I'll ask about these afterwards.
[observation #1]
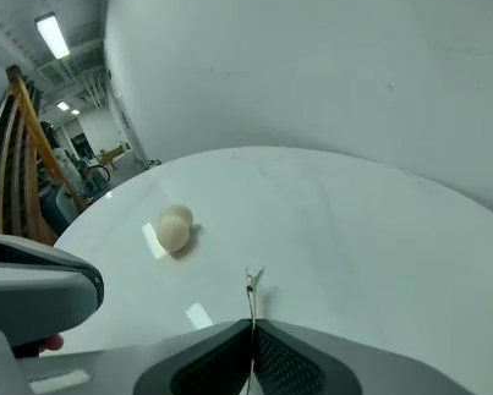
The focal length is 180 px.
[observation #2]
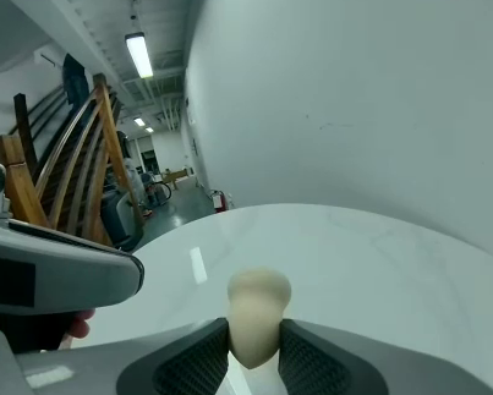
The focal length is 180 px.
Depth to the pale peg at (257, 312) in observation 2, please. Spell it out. eighty-nine millimetres
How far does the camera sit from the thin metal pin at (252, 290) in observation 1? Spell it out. one hundred thirty millimetres
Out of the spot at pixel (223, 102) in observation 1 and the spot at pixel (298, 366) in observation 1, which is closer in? the spot at pixel (298, 366) in observation 1
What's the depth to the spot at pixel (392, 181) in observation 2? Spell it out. three hundred seventeen millimetres
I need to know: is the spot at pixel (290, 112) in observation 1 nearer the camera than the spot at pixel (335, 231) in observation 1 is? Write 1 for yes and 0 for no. 0
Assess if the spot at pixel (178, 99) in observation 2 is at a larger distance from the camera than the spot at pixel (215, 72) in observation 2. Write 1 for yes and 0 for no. 1
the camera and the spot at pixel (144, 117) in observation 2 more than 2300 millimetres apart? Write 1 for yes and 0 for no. 1
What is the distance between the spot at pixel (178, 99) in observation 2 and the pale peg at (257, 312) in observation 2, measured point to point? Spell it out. four thousand six hundred millimetres
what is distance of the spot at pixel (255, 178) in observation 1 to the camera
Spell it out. three hundred six millimetres
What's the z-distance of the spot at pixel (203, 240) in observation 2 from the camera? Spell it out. three hundred forty-eight millimetres
